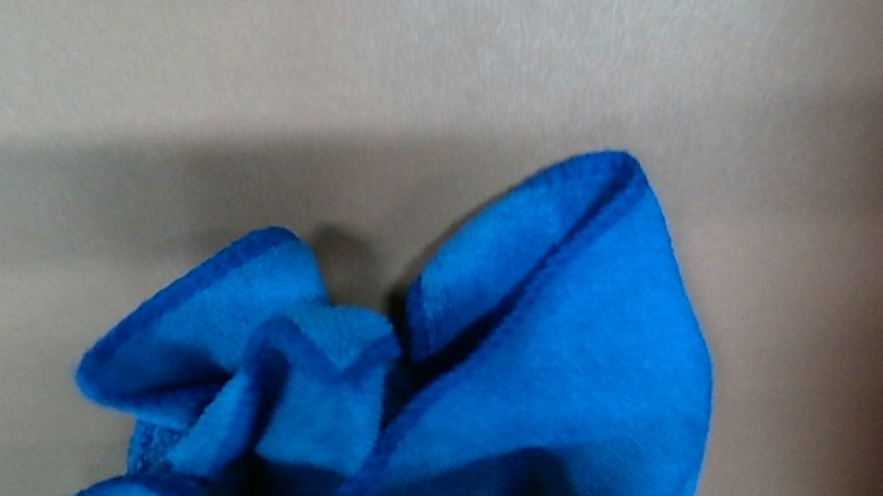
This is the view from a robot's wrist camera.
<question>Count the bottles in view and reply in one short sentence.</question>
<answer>There are no bottles in view.</answer>
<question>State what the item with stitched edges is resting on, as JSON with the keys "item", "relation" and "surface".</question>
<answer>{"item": "blue cloth", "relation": "on", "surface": "plain brownish surface"}</answer>
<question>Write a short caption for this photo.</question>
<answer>Crumpled blue cloth on a brownish surface</answer>
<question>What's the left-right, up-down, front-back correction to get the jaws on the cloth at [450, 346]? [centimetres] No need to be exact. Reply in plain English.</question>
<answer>1 centimeter to the right, 4 centimeters up and 1 centimeter back, gripper frame.</answer>
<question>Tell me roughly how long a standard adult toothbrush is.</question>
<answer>About 19 cm</answer>
